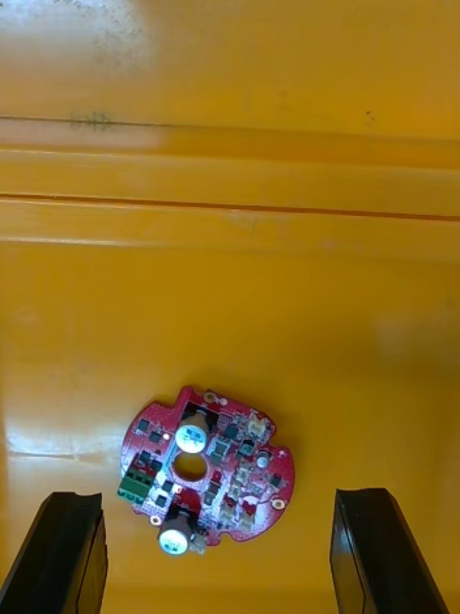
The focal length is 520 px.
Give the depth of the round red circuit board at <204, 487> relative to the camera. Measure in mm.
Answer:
278
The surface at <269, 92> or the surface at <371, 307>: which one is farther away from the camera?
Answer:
surface at <371, 307>
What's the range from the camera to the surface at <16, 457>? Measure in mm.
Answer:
283
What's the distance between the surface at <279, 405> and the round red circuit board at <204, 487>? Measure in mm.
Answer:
59
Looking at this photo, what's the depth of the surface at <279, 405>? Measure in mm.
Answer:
272
